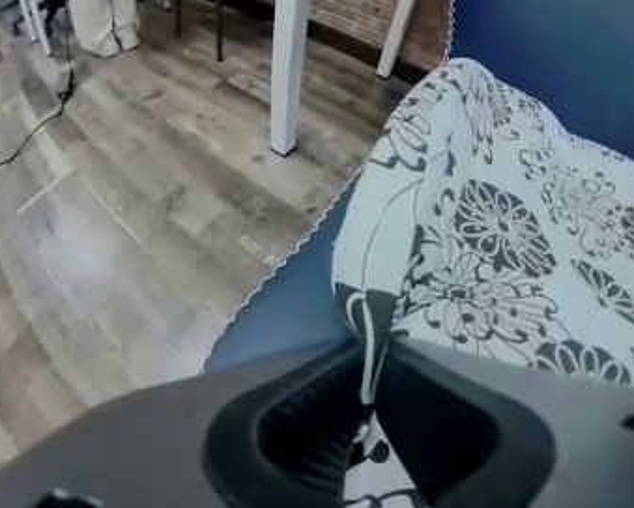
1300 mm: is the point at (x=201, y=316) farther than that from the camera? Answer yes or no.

No.

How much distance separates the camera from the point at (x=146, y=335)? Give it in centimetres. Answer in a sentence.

The point at (x=146, y=335) lies at roughly 57.1 cm from the camera.

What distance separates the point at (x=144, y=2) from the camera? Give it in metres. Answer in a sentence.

From the lens, the point at (x=144, y=2) is about 1.190 m away.

